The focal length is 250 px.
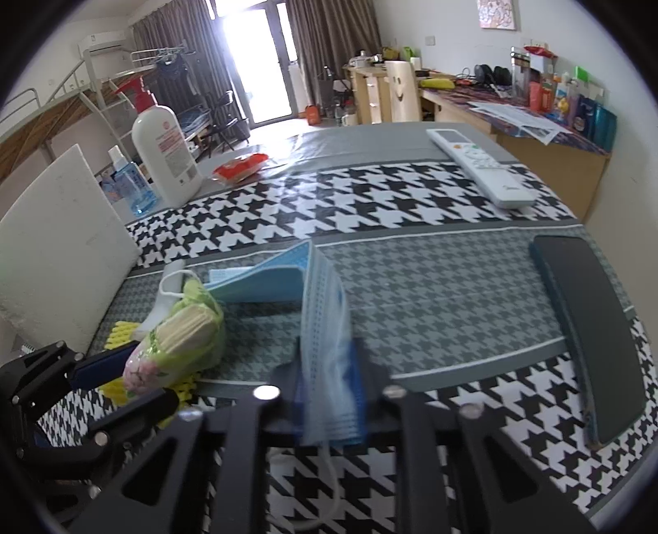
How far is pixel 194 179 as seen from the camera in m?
0.298

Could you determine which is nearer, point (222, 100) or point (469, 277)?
point (469, 277)

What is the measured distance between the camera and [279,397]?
3.07 inches

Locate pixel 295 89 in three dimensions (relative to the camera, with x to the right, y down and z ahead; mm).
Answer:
(-497, -2767, 2877)

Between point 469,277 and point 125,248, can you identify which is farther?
point 125,248

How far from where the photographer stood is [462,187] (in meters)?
0.217

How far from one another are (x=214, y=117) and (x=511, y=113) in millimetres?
3707

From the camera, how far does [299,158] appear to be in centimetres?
30.9

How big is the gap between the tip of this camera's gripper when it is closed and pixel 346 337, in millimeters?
18

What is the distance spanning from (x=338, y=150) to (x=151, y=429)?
348 millimetres

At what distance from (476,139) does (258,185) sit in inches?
13.10

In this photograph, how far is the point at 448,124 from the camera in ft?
1.142

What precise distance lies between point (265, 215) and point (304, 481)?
0.217m

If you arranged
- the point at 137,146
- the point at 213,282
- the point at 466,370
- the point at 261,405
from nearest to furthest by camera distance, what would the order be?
the point at 261,405 < the point at 466,370 < the point at 213,282 < the point at 137,146

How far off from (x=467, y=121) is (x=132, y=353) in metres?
0.712

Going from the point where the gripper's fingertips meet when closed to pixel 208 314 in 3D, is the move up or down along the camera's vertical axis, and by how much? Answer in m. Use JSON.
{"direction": "up", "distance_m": 0.019}

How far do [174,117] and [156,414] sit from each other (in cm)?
34.3

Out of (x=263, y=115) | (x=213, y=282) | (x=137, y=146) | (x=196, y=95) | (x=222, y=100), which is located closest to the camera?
(x=213, y=282)

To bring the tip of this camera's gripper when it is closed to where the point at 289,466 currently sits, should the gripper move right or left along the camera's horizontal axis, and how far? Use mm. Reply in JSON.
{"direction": "left", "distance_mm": 21}

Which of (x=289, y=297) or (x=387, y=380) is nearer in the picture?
(x=387, y=380)

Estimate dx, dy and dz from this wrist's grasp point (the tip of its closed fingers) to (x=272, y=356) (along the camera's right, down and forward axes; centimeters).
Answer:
(-3.4, 0.8, 1.0)

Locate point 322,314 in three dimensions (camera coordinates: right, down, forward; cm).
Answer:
(-0.3, 1.5, 11.4)

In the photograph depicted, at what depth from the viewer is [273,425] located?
69 mm

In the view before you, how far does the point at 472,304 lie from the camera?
5.43 inches

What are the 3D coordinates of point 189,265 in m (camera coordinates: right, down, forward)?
(-0.128, -0.014, 0.207)

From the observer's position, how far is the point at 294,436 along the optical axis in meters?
0.066

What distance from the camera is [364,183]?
0.241m
